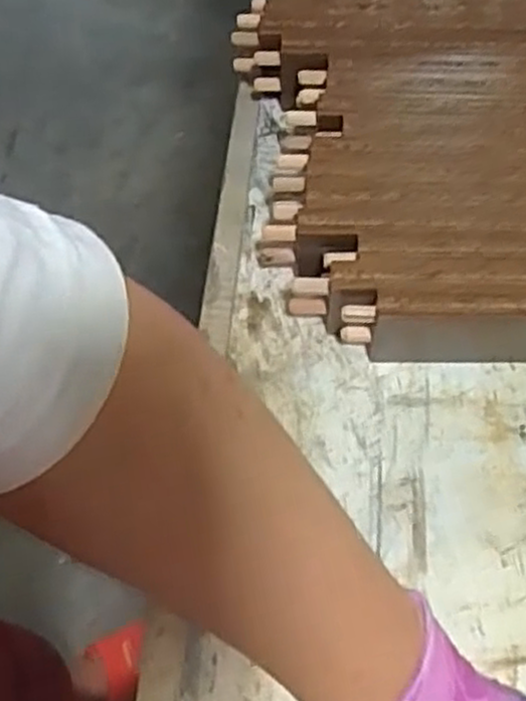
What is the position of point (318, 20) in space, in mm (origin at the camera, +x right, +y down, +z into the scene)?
(31, -189, 428)

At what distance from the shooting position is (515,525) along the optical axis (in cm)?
35.9

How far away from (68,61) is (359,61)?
1.600 meters

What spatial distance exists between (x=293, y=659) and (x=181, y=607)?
0.038 m

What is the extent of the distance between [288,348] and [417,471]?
0.291 ft

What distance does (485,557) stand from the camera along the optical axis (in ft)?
1.161

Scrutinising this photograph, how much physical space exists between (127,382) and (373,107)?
25.6cm

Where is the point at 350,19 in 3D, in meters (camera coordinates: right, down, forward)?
(0.050, -0.190, 0.429)

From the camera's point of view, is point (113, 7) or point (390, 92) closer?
point (390, 92)

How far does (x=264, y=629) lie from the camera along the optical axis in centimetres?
24.6

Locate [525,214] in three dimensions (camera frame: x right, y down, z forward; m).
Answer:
(0.130, -0.067, 0.372)

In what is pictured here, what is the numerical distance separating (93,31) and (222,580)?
183.4 cm

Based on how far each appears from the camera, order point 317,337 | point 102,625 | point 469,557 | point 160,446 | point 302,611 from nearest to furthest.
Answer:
point 160,446
point 302,611
point 469,557
point 317,337
point 102,625

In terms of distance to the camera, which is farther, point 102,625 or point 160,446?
point 102,625

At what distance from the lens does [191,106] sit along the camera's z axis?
1655mm

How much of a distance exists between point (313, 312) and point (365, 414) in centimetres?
5.7

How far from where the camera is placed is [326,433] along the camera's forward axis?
0.379 m

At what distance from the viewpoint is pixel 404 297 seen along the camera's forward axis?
35.7cm

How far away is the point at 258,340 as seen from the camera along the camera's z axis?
403 mm

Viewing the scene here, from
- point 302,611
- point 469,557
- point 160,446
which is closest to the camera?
point 160,446

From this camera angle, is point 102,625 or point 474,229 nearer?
point 474,229

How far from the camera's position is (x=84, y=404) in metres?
0.195

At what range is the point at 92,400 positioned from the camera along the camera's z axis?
0.196 meters
